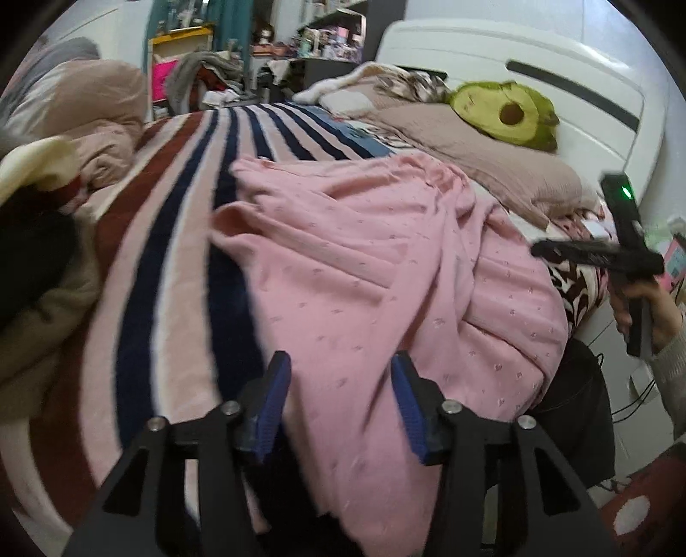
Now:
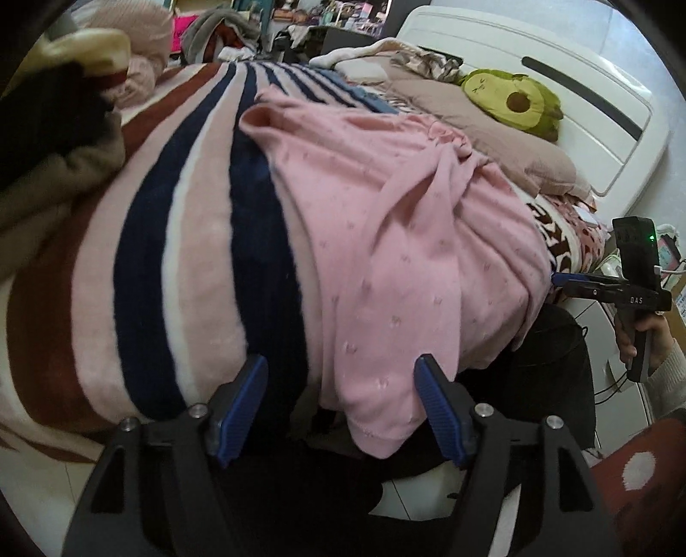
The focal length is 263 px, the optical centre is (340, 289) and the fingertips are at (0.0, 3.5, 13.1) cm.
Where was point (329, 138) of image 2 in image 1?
[311, 241]
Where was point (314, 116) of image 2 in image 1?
[294, 202]
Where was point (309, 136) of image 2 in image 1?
[288, 241]
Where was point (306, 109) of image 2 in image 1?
[283, 193]
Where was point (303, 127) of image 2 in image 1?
[279, 229]
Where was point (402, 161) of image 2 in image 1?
[400, 245]
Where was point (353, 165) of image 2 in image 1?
[342, 278]
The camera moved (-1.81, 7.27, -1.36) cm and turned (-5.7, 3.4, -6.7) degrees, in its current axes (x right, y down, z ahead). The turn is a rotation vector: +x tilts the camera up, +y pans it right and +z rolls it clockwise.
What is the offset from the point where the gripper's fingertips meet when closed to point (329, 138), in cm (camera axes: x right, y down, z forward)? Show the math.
In image 1: (311, 241)
Lens distortion: too large to triangulate
Depth ~ 20.2 cm
Right of the camera ~ -1.0 cm
Down from the camera ~ -13.2 cm
Offset = (right, down, depth) - fingertips = (-1.0, -13.2, 20.2) - (0.0, 3.5, 13.1) = (-1.0, -16.7, 7.1) cm
Between the fingers? no
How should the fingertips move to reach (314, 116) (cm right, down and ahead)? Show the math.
In image 1: (294, 202)
Lens distortion: too large to triangulate
Depth ~ 22.0 cm
Right of the camera ~ -2.6 cm
Down from the camera ~ -17.1 cm
Offset = (right, down, depth) - fingertips = (-2.6, -17.1, 22.0) - (0.0, 3.5, 13.1) = (-2.6, -20.6, 8.9) cm
Between the fingers? no
